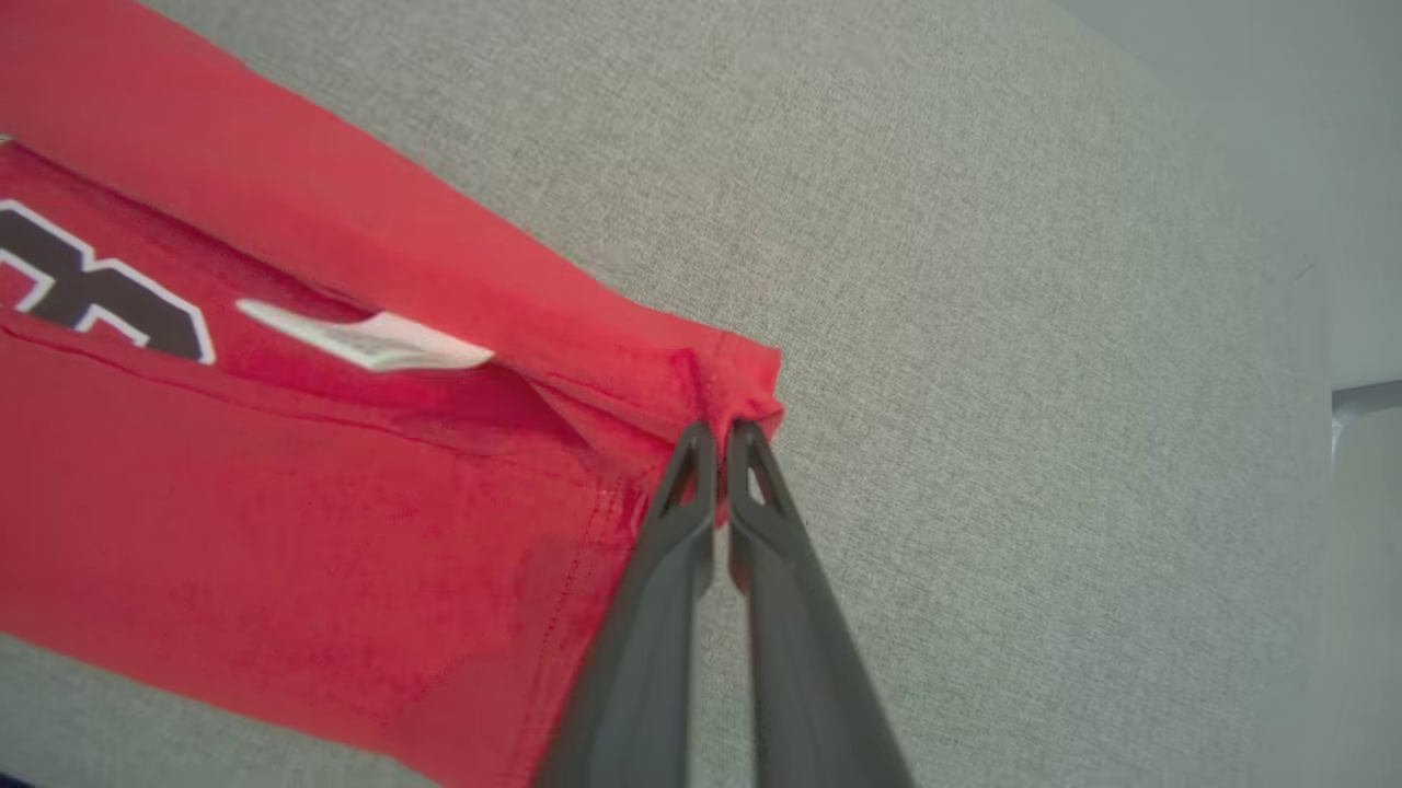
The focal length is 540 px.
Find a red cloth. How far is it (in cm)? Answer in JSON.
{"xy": [319, 537], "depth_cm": 14.6}
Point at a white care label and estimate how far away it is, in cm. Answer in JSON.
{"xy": [387, 343], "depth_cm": 15.3}
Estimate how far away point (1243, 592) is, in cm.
22.7
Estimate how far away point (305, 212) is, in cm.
14.8
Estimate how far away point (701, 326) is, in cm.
17.5
